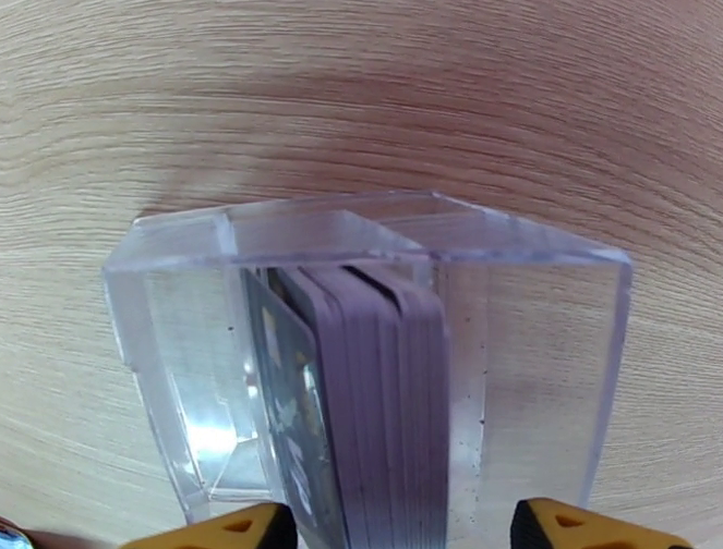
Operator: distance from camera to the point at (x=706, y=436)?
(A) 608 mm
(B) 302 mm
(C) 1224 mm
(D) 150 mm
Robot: D
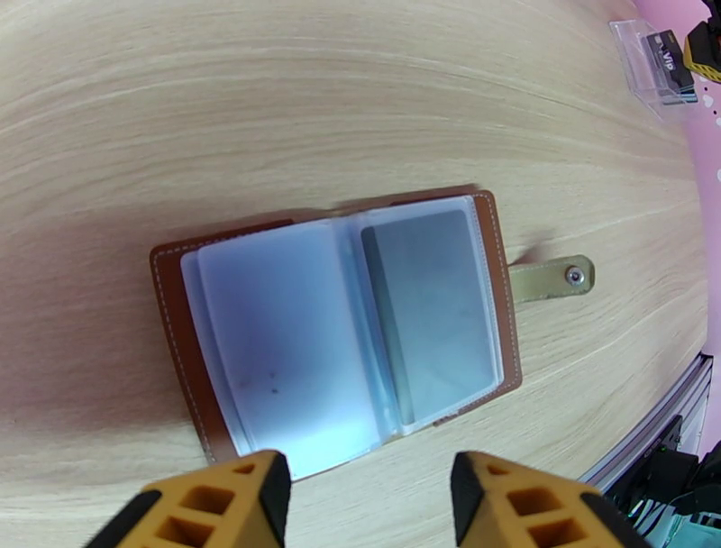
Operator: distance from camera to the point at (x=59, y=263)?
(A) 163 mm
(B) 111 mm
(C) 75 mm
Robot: B
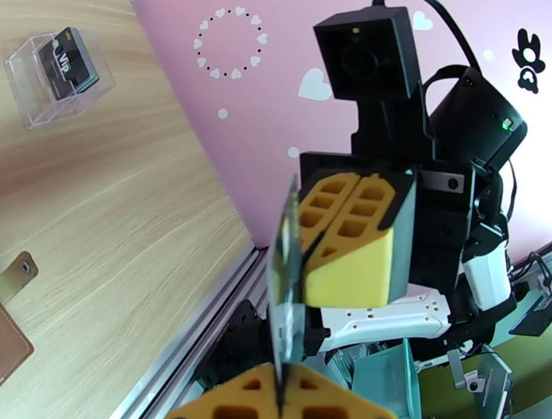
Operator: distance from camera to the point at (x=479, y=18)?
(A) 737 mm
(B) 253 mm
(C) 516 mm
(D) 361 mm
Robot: C
